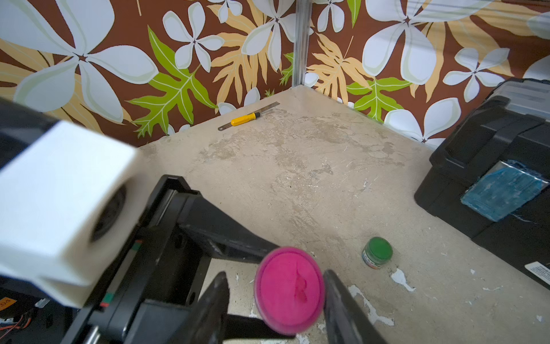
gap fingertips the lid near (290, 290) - 1.0 cm
